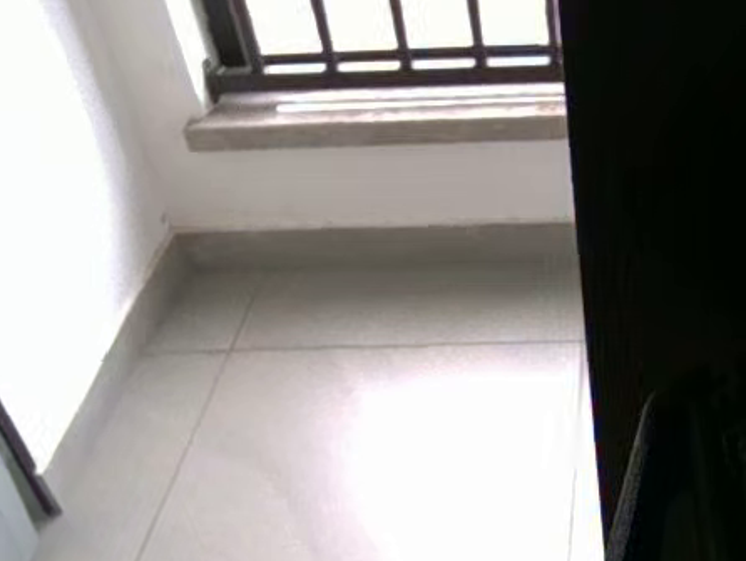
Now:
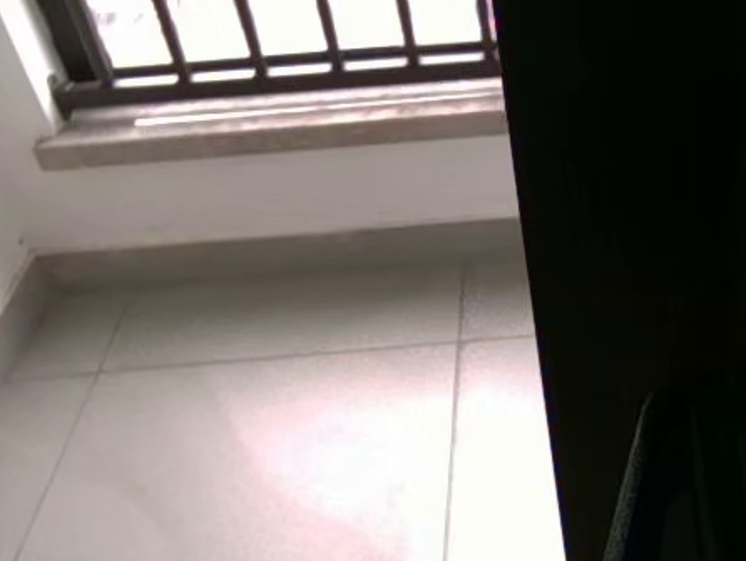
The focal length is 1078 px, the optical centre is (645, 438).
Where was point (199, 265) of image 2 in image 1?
[330, 250]
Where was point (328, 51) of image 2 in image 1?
[473, 46]
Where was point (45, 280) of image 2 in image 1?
[183, 258]
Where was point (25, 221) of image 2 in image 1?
[169, 200]
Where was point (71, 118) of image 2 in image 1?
[220, 101]
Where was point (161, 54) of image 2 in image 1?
[311, 43]
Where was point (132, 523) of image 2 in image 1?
[265, 499]
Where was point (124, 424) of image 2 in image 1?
[257, 402]
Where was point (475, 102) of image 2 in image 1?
hidden
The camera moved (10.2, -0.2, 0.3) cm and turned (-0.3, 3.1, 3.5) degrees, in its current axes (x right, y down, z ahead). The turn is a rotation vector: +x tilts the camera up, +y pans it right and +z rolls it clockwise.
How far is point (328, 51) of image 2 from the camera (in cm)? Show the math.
In image 1: (473, 46)
Lens distortion: small
Without the rotation = (473, 46) rotated by (0.3, -3.1, -3.5) degrees = (388, 48)
Disparity in x = 388 - 328 = 60 px
Pixels from centre = 388 - 645 = -257 px
Depth = (focal length * move right - pixels from centre * move ahead) / disparity = (1078 * 10.2 - (-257) * 0.3) / 60 = (10995.6 - (-77.1)) / 60 = 11072.7 / 60 = 184.5 cm
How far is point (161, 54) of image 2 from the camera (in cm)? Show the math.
In image 1: (311, 43)
Lens distortion: small
Without the rotation = (311, 43) rotated by (0.3, -3.1, -3.5) degrees = (221, 52)
Disparity in x = 221 - 161 = 60 px
Pixels from centre = 221 - 645 = -424 px
Depth = (focal length * move right - pixels from centre * move ahead) / disparity = (1078 * 10.2 - (-424) * 0.3) / 60 = (10995.6 - (-127.2)) / 60 = 11122.8 / 60 = 185.4 cm
